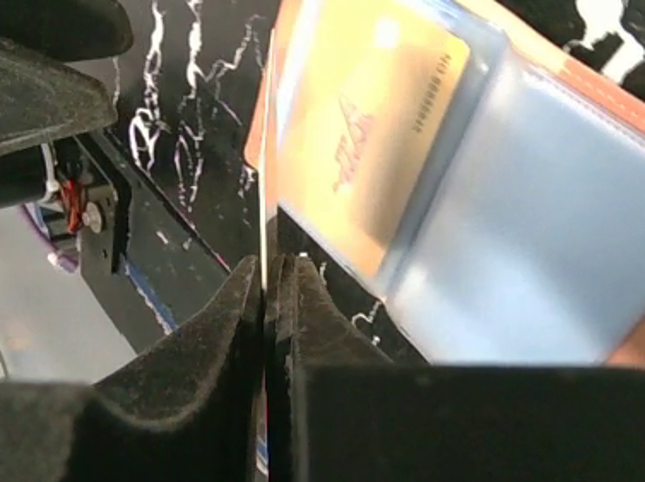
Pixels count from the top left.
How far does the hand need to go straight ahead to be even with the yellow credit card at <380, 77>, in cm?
6.9 cm
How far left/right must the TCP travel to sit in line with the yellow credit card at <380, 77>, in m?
0.031 m right
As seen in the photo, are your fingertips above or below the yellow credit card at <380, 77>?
below
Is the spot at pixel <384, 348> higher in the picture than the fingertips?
no
